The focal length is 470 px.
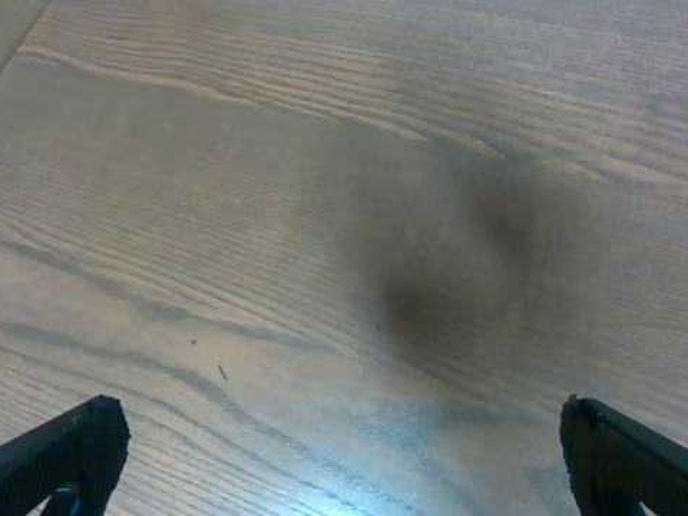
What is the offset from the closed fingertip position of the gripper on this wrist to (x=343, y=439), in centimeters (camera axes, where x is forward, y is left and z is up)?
(21.3, -0.1, -8.6)

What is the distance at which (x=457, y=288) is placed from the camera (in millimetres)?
332

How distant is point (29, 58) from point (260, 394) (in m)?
0.44

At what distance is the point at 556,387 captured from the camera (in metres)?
0.30

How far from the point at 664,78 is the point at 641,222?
13.0 centimetres

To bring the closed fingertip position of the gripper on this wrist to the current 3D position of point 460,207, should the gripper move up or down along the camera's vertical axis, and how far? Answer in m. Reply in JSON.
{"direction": "up", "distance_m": 0.072}

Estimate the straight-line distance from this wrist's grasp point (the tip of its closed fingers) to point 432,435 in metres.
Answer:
0.23

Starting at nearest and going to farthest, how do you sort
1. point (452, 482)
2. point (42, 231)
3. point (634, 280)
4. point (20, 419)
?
point (452, 482)
point (634, 280)
point (20, 419)
point (42, 231)

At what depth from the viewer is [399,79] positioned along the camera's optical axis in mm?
402

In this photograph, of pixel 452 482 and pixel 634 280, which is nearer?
pixel 452 482

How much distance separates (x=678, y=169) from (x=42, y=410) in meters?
0.50

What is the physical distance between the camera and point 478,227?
346mm

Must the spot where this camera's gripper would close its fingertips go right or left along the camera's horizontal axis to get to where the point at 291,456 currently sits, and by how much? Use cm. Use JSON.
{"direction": "left", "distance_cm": 3.3}

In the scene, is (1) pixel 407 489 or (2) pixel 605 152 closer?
(1) pixel 407 489

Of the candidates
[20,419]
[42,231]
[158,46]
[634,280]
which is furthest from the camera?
[158,46]

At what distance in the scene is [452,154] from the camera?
369 mm

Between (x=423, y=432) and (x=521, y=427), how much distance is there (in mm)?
61

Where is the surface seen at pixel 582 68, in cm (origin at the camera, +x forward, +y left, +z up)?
(38.0, -19.5, 15.5)

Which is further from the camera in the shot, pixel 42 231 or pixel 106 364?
pixel 42 231

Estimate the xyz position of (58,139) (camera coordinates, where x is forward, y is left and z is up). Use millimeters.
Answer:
(434, 271, 112)

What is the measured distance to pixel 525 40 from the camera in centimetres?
39.7

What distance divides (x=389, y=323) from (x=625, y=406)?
15.7 cm

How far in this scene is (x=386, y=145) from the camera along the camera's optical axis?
381mm

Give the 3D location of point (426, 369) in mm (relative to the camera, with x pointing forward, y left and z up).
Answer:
(316, -56, -75)

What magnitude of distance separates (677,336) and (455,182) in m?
0.18

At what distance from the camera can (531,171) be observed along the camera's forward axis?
1.166ft

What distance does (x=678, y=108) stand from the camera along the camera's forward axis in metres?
0.36
